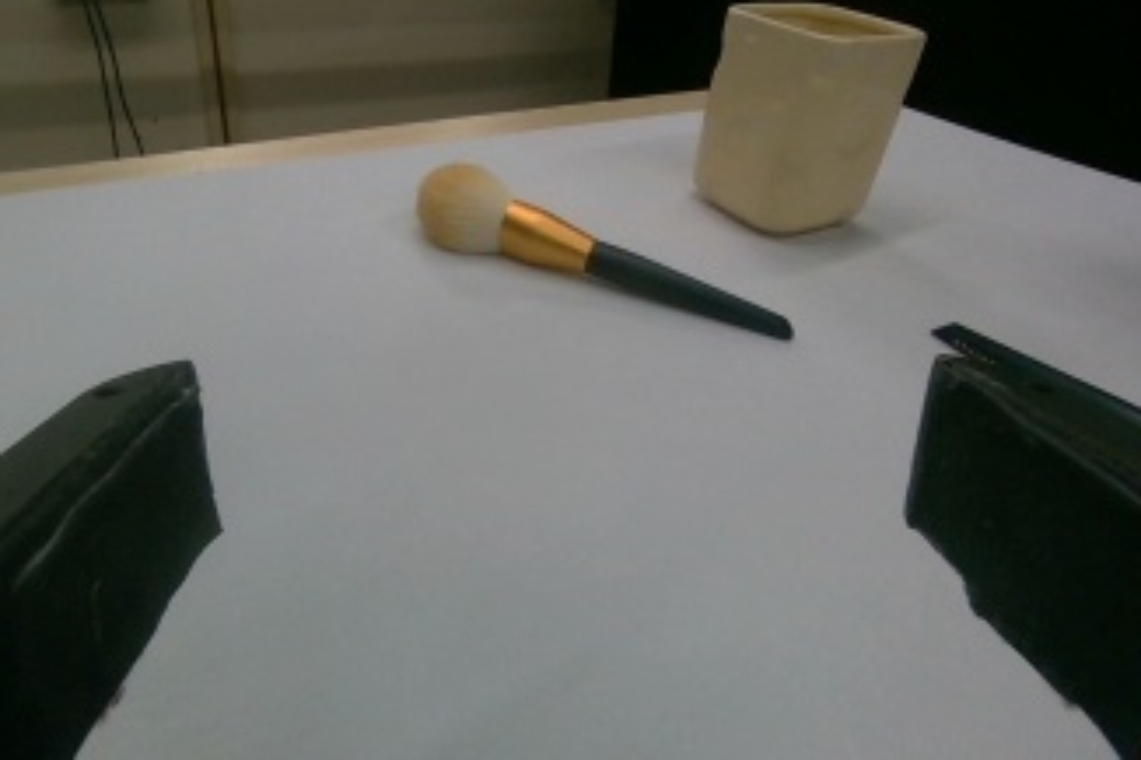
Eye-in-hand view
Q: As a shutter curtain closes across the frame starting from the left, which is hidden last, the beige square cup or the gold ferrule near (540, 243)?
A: the beige square cup
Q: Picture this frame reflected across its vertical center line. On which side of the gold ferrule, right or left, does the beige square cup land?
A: left
